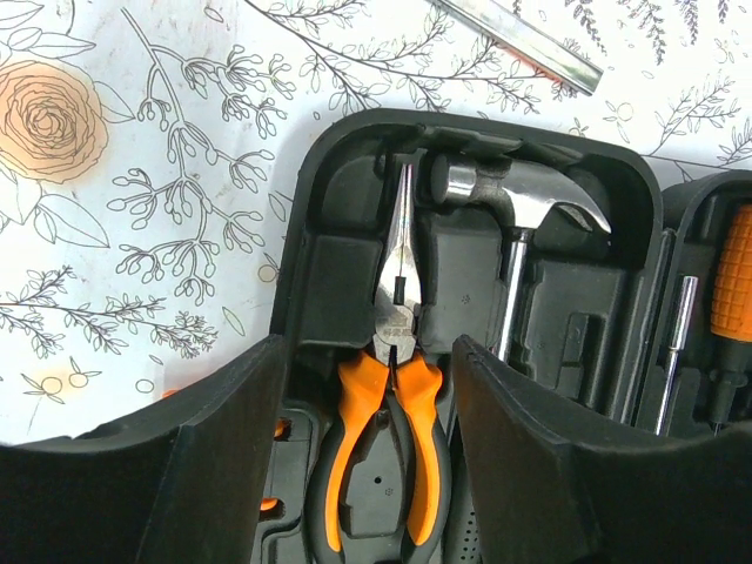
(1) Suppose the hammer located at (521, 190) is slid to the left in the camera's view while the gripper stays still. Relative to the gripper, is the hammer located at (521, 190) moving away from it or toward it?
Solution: toward it
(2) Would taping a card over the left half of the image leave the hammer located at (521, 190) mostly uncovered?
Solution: yes
